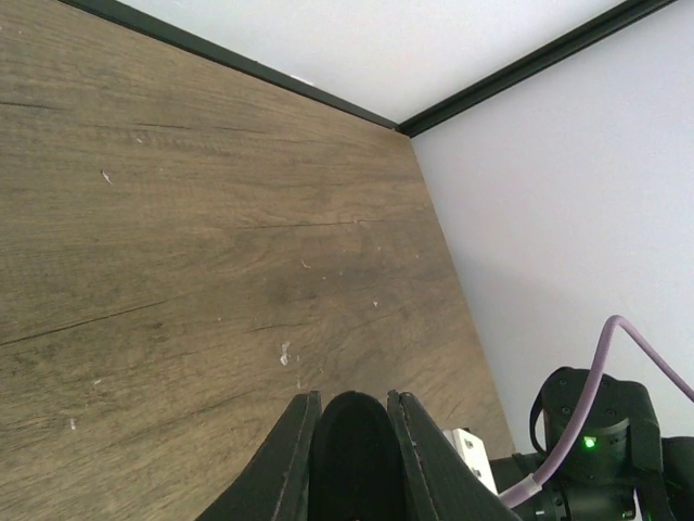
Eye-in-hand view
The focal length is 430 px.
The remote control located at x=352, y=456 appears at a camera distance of 0.067 meters.
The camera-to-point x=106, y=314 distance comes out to 0.253 meters.
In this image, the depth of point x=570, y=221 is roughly 0.733 meters.
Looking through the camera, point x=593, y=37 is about 0.680 meters away.
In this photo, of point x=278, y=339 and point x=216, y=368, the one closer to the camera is point x=216, y=368.
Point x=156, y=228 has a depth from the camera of 0.300 meters.
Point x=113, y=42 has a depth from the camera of 0.319 meters.
